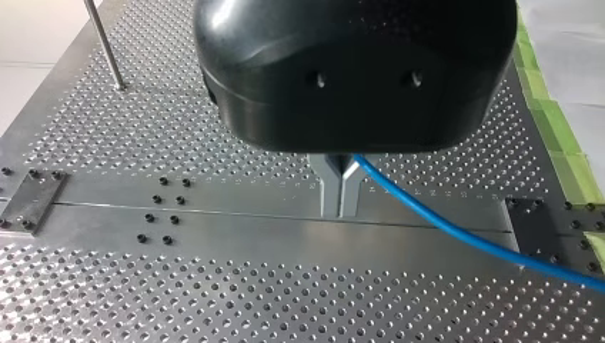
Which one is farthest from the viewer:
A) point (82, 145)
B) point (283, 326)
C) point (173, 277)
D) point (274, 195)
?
point (82, 145)

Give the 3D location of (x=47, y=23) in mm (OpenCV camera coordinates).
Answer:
(-996, -619, 1665)

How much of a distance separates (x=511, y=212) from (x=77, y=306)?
51.8 centimetres

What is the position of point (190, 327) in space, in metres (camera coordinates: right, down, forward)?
(-0.121, 0.147, 0.449)

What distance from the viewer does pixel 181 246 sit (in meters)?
0.51

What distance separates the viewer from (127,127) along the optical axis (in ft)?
2.11

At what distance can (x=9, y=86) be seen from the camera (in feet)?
5.77

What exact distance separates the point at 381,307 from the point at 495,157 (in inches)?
11.60

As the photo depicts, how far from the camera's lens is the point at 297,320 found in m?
0.46

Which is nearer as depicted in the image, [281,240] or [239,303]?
[239,303]

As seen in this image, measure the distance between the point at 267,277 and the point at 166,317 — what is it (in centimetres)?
11.3

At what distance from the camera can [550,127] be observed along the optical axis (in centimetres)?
66.0

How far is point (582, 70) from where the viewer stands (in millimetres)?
772

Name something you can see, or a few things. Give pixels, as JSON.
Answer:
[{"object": "cable", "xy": [463, 235]}]

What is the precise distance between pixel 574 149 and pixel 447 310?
1.126ft

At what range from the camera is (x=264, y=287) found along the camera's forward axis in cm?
48.0

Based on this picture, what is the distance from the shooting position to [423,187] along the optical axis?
1.900 ft

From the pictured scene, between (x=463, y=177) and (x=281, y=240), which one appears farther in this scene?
(x=463, y=177)
